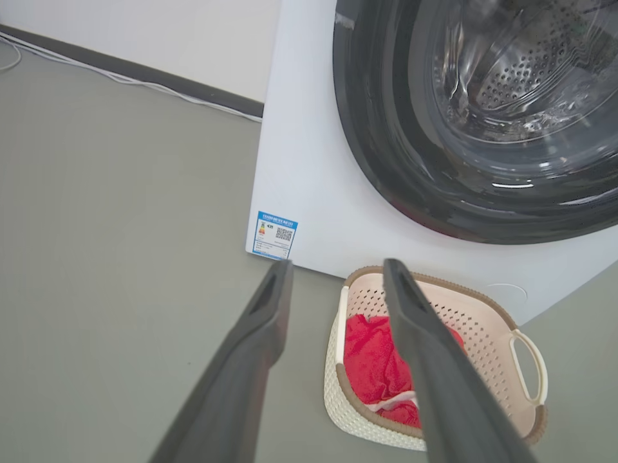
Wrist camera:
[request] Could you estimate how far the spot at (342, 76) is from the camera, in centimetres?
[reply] Around 35.3 cm.
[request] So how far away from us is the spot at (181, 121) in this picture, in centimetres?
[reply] Around 82.8 cm.
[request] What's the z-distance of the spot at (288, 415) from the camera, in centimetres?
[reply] Around 44.5 cm.
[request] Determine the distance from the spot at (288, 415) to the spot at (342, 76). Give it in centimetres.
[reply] Around 44.9 cm.
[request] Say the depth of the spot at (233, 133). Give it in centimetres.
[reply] Around 84.5 cm.
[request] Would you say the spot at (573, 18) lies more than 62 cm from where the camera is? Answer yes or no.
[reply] No.
